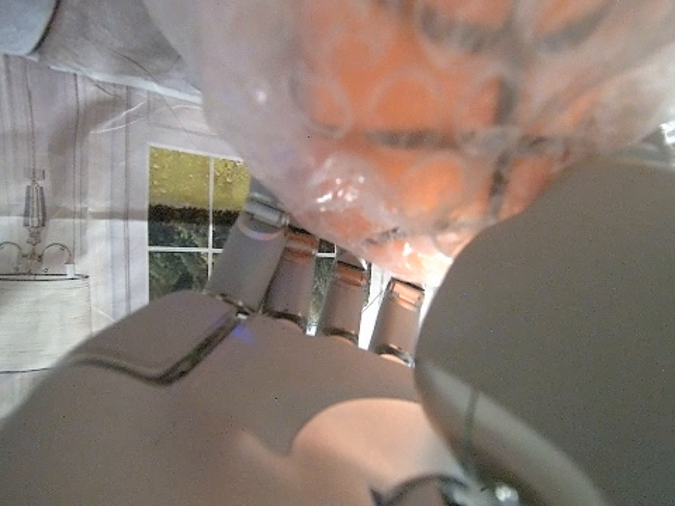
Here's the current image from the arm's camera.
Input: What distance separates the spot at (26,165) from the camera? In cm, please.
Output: ~38.0 cm.
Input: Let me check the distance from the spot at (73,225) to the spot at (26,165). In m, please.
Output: ~0.076 m.
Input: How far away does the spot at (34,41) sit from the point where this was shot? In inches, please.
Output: ~14.4 in.
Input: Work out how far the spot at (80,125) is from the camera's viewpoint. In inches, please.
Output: ~15.5 in.
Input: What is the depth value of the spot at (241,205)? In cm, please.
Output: ~47.4 cm.
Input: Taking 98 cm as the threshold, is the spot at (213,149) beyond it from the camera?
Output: No.
